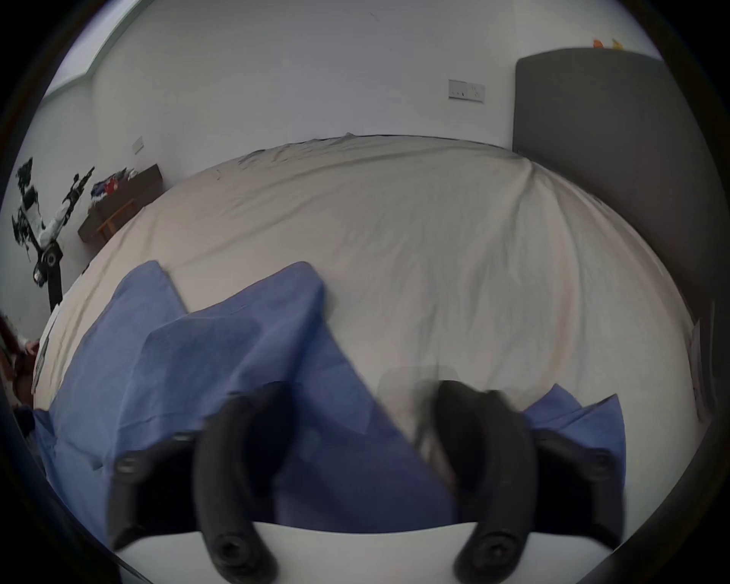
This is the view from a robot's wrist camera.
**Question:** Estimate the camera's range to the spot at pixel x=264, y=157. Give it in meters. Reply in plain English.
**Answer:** The spot at pixel x=264, y=157 is at a depth of 0.700 meters.

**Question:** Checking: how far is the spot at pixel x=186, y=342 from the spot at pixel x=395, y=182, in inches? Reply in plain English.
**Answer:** The distance of the spot at pixel x=186, y=342 from the spot at pixel x=395, y=182 is about 14.2 inches.

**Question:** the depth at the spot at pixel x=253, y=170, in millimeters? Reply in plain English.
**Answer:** The distance from the camera to the spot at pixel x=253, y=170 is 554 millimeters.

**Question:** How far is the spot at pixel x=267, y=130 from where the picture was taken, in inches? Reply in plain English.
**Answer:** The distance from the camera to the spot at pixel x=267, y=130 is 33.2 inches.

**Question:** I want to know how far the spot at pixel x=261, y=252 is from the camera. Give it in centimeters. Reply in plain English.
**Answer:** The spot at pixel x=261, y=252 sits 20.5 centimeters from the camera.

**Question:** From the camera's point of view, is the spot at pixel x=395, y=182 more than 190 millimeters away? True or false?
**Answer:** True.

